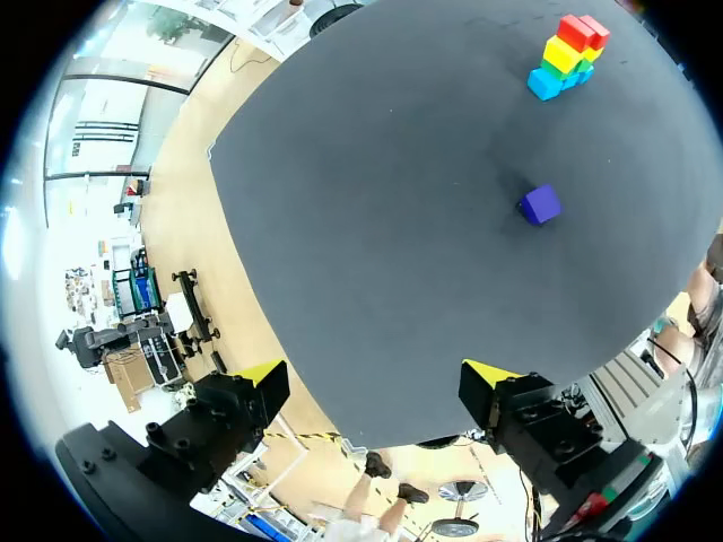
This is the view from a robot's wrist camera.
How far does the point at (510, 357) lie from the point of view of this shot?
230 mm
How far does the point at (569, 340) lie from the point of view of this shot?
197 mm
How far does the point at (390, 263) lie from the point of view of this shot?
269 mm
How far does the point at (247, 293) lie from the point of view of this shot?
1463 mm
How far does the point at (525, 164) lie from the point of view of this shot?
195 mm
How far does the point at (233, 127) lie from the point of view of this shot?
344 mm
